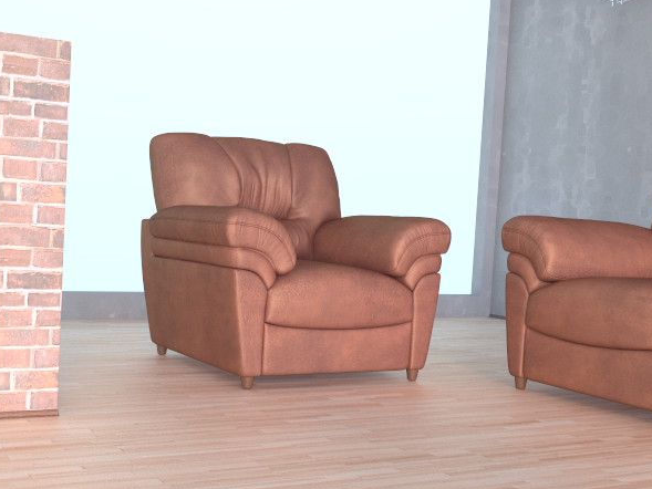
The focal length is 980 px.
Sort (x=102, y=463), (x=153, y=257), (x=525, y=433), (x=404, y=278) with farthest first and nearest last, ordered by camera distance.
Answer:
(x=153, y=257) → (x=404, y=278) → (x=525, y=433) → (x=102, y=463)

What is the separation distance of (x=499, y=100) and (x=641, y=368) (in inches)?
139

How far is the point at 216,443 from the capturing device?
257 cm

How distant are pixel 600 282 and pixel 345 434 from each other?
3.71ft

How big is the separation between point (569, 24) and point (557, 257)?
9.27ft

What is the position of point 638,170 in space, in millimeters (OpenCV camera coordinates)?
(1721, -405, 5430)

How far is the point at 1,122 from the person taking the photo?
8.77ft

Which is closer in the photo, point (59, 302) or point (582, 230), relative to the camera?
point (59, 302)

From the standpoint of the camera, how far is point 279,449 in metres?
2.54

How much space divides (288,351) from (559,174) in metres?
3.08

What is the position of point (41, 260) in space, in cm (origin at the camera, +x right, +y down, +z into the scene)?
(-80, 5, 275)

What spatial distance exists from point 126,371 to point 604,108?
3351 mm

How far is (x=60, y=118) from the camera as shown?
9.03ft

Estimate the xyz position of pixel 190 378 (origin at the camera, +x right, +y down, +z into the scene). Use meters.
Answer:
(-0.48, 0.48, 3.51)

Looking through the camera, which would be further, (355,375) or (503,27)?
(503,27)

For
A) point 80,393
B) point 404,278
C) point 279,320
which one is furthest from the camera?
point 404,278

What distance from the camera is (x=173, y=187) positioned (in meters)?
3.89

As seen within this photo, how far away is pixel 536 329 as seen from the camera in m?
3.56

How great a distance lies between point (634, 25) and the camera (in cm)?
549

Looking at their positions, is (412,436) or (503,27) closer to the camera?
(412,436)

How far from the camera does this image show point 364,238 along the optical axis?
150 inches

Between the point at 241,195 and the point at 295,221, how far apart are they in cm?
26

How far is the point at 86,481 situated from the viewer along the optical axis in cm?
215
